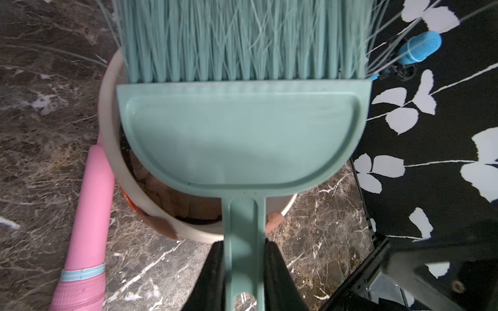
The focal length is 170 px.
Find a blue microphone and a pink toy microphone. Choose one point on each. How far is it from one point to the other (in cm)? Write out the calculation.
Blue microphone: at (424, 43), depth ≈ 34.1 cm
Pink toy microphone: at (80, 290), depth ≈ 18.1 cm
Offset in the image plane ≈ 62.0 cm
Depth offset = 34.1 − 18.1 = 16.0 cm
Straight-line distance = √(offset in the image plane² + depth offset²) = √(62.0² + 16.0²) = 64.0 cm
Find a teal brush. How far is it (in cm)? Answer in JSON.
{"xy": [255, 138], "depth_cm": 8.4}
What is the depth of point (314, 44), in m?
0.081
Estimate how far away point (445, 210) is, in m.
0.504
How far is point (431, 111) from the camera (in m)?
0.500
